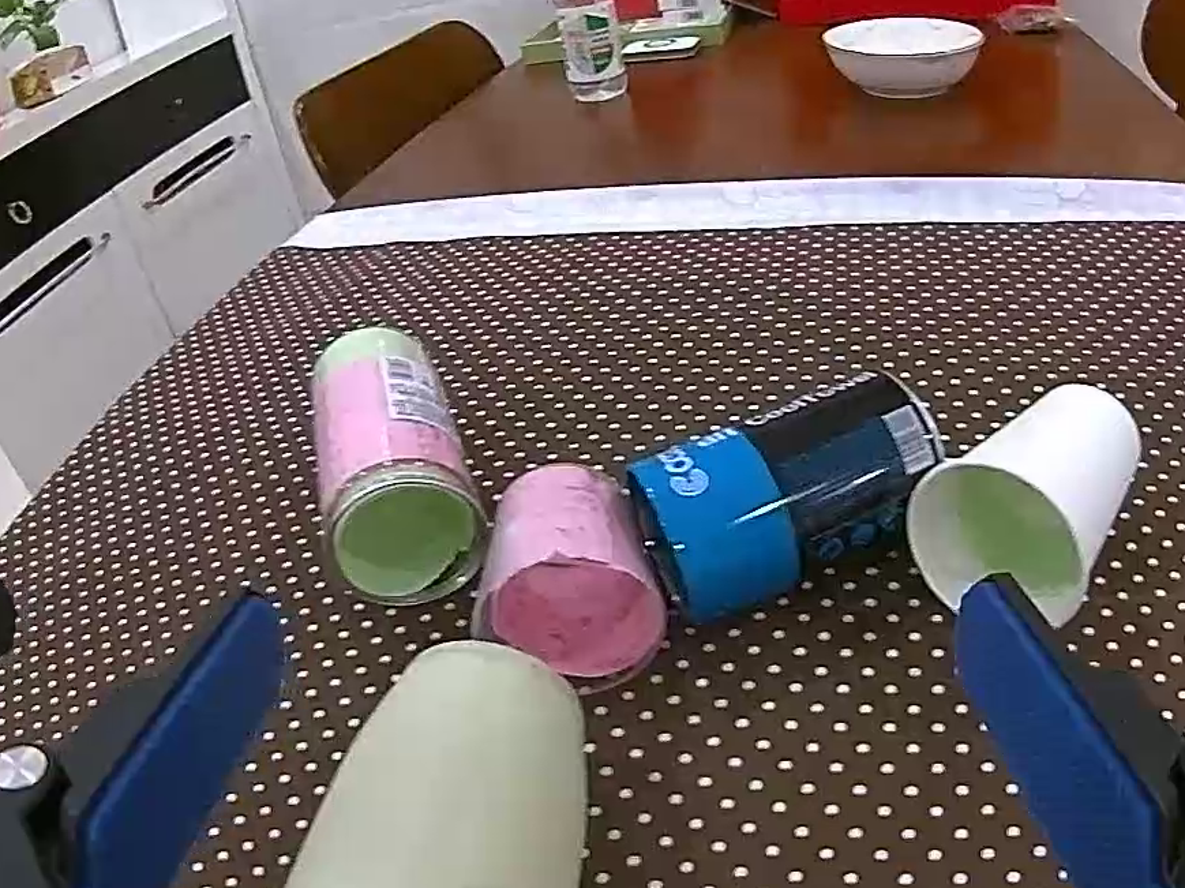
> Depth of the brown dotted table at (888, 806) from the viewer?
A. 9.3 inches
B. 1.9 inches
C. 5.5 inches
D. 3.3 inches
A. 9.3 inches
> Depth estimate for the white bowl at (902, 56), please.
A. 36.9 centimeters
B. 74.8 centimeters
B. 74.8 centimeters
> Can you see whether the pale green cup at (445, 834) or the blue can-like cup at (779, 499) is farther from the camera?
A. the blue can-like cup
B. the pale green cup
A. the blue can-like cup
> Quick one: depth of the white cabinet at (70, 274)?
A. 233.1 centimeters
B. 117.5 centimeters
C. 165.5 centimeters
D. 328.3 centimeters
B. 117.5 centimeters
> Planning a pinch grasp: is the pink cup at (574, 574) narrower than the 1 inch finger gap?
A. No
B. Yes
A. No
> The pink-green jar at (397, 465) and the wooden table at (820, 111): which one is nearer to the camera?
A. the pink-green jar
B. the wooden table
A. the pink-green jar
